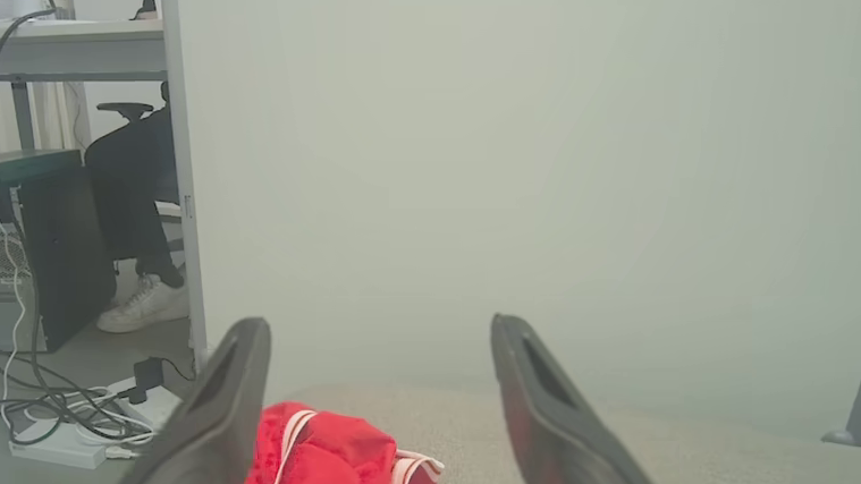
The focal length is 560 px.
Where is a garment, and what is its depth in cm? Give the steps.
Position in the image: (129, 156)
Edge pixels: (126, 124), (141, 273)
Apparent span = sqrt((141 - 126)**2 + (273 - 124)**2) = 150 px
True span ~ 47.8 cm
Distance from the camera = focal length * true span / apparent span = 560 * 47.8 / 150 = 178.5 cm
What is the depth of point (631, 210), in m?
0.73
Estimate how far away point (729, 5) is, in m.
0.63
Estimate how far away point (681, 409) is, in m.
0.79
